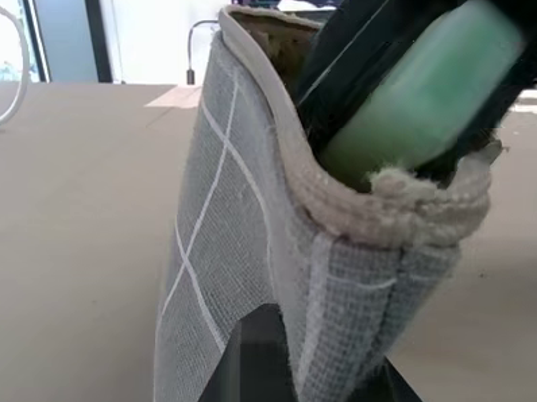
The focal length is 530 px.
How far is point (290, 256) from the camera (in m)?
0.062
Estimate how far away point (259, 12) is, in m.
0.132
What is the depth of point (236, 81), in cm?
10.6
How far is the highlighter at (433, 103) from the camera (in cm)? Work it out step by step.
Actual span: about 1.4 cm
Edges: (392, 69), (464, 129)
Span in the image = sqrt((464 - 392)^2 + (129 - 69)^2) = 94 px
Distance = focal length * actual span / span in the image = 530 * 1.4 / 94 = 7.9 cm
